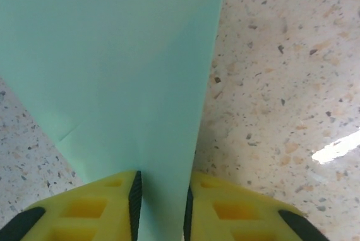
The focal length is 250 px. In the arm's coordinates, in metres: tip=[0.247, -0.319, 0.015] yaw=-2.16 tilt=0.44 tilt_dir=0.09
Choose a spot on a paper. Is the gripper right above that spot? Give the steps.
Paper: at (101, 54)
Where the gripper would land: (162, 180)
Gap right in the image ≈ -0.026 m
Gap up in the image ≈ 0.048 m
Image right, in the arm's axes = (cos(yaw), sin(yaw)) = (cos(-2.16), sin(-2.16)) = (-0.556, -0.831)
Image up, in the arm's axes = (-sin(yaw), cos(yaw)) = (0.831, -0.556)
Move = gap right × image right + gap up × image up = -0.026 × (-0.556, -0.831) + 0.048 × (0.831, -0.556) = (0.054, -0.005) m
Target = tip + move = (0.247, -0.319) + (0.054, -0.005) = (0.301, -0.324) m
Length of the move = √(0.054² + (-0.005)²) = 0.054 m
Lined up (within 0.02 m)? 0.054 ≥ 0.02, so no
